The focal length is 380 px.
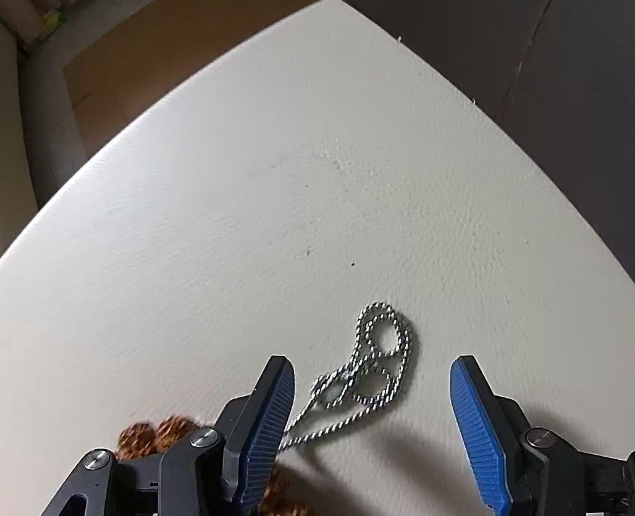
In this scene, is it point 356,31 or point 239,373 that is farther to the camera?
point 356,31

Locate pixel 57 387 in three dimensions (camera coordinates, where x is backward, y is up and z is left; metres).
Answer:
(-0.154, -0.063, 0.136)

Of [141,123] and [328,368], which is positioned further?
[141,123]

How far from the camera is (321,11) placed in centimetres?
19.1

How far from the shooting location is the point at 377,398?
0.444ft

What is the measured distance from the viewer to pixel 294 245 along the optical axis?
156mm

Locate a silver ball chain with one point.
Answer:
(367, 374)

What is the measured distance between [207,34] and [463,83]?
24.76 inches

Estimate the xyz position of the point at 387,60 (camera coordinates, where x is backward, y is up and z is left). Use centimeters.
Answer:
(-17.4, 10.2, -3.3)

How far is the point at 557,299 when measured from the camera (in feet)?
0.435

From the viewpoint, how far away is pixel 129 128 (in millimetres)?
188

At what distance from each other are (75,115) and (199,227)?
37.42 inches

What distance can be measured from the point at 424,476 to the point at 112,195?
0.194 meters

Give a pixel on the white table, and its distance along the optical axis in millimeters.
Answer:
[244, 220], 162 millimeters

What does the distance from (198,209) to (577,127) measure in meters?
0.560

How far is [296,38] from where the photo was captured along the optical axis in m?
0.187

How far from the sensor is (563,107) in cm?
45.8

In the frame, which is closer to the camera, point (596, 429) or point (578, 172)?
point (596, 429)

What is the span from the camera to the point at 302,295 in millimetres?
150
